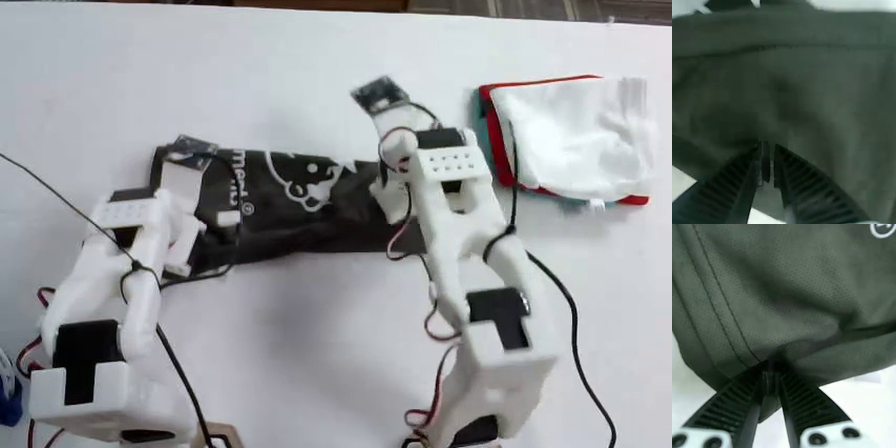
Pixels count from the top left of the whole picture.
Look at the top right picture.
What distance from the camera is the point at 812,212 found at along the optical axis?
8.7 centimetres

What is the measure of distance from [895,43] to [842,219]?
9.4 centimetres

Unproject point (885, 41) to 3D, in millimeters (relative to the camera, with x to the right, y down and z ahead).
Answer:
(50, -35, 138)

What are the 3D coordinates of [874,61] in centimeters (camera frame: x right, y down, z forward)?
(4.6, -2.6, 14.1)

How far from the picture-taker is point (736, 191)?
3.82 inches

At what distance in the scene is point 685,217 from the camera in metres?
0.082

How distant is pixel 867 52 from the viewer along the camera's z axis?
0.140 meters

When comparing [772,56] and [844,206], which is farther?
[772,56]

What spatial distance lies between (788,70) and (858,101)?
0.040 meters

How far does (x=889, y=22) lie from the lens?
0.448ft

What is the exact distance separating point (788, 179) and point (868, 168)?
0.216 ft

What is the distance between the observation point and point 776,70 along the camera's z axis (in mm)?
136

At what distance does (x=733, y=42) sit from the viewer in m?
0.134

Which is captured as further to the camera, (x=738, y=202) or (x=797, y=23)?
(x=797, y=23)

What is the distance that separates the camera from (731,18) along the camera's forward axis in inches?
5.23

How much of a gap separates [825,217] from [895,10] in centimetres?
10.8

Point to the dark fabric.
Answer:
(784,88)
